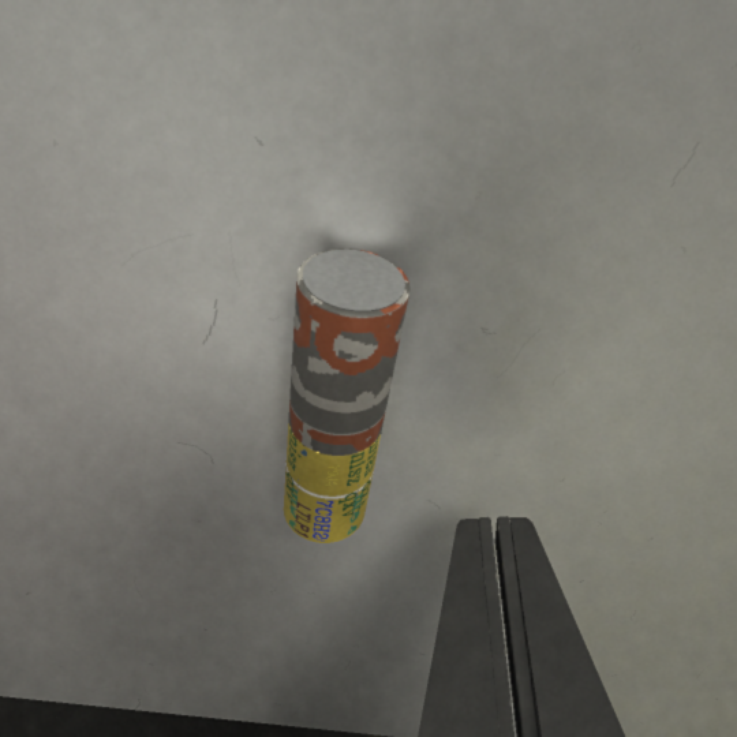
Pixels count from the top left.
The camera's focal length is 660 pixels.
**Question:** Does reaching the spot at (x=553, y=541) mean moving the hand left or right?
**Answer:** Right

**Question:** Does reaching the battery mean moving the hand left or right?
**Answer:** Left

**Question:** Does reaching the spot at (x=360, y=721) mean moving the hand left or right?
**Answer:** Left

**Question:** Does reaching the spot at (x=351, y=558) mean moving the hand left or right?
**Answer:** Left

**Question:** How far is the battery from me, looking through this camera?
**Answer:** About 86 millimeters

**Question:** Robot self-check: advance 30 millimeters in gripper direction; still short of the spot at (x=360, y=721)?
**Answer:** No

